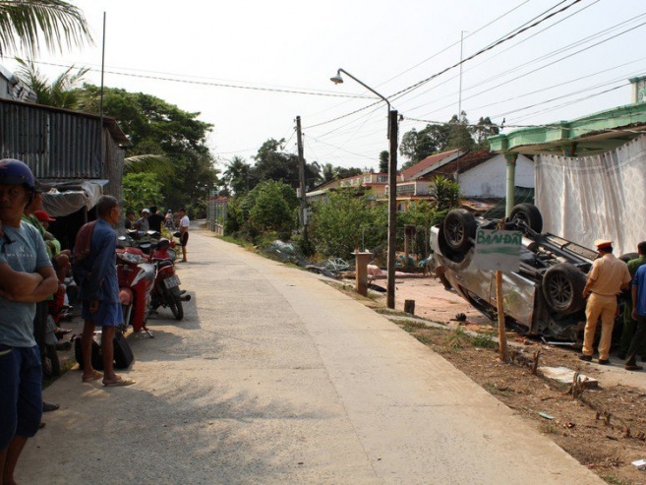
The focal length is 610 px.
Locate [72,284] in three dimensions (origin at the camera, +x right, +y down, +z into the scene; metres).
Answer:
(-3.35, 0.56, 8.15)

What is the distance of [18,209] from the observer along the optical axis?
346 cm

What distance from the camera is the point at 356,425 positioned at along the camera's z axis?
4937 mm

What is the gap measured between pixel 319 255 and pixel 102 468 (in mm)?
23019

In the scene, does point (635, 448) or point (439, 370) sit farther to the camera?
point (439, 370)

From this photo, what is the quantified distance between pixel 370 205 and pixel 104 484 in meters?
24.3

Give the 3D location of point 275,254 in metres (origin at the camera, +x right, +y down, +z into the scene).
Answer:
(-1.94, 0.49, 24.99)

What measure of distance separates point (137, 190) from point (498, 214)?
1438cm

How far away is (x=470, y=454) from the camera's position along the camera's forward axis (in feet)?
14.5

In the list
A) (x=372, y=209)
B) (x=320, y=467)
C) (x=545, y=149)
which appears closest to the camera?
(x=320, y=467)

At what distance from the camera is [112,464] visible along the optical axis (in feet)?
13.3

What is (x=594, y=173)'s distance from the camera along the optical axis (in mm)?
14135

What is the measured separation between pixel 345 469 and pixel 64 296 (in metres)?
4.24

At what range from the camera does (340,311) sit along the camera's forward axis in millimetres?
10801

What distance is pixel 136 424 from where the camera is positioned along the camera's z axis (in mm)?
4784

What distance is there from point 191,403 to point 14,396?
222 cm

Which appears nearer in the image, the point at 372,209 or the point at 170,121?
the point at 372,209

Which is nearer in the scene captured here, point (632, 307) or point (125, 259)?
point (125, 259)

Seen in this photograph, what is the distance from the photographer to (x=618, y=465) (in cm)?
454

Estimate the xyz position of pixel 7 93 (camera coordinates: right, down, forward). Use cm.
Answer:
(-712, -335, 1379)

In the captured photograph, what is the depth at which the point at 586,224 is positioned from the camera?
1460 cm

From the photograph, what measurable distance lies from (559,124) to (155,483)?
14098 mm

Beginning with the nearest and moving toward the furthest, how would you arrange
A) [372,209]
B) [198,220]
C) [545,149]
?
[545,149] → [372,209] → [198,220]
